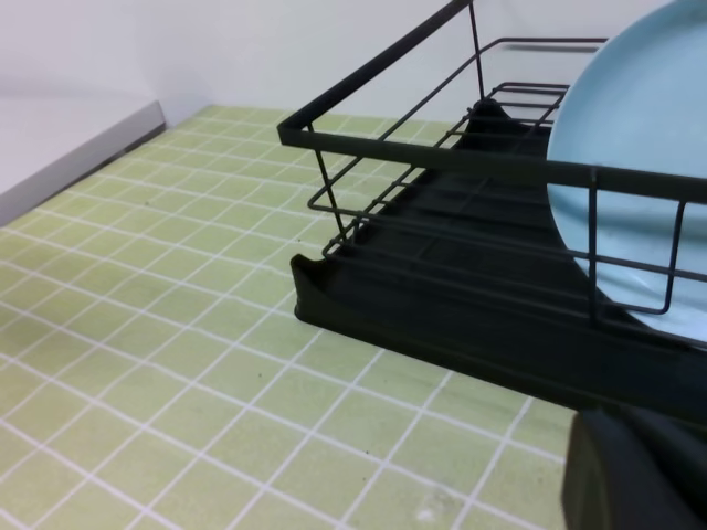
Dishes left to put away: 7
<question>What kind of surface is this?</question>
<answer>Green tiles with white grout</answer>
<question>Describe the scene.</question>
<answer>A black wire dish rack with a black tray stands on a green tiled surface with white grout lines. A light blue plate is propped upright in it. There is a pale wall behind and a white raised edge on the left.</answer>
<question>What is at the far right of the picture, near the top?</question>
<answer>It is a light blue plate standing on its edge.</answer>
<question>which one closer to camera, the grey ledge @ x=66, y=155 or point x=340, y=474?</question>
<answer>Point x=340, y=474</answer>
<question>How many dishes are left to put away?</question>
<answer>There are 7 dishes left to put away.</answer>
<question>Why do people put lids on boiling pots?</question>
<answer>A lid traps heat, so the water boils faster and uses less energy.</answer>
